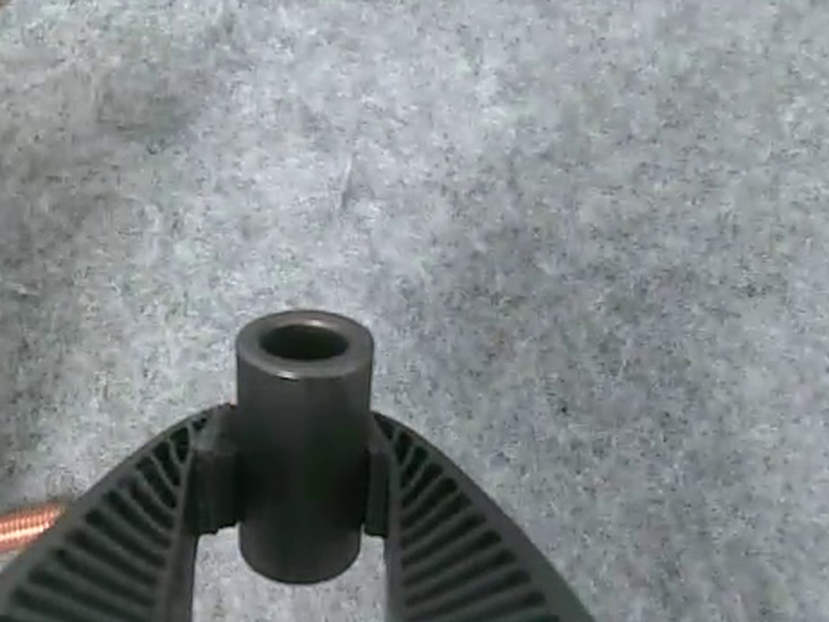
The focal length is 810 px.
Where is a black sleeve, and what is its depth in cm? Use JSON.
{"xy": [304, 443], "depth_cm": 11.3}
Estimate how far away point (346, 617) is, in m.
0.203
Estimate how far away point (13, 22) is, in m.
0.267
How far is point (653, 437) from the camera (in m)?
0.204
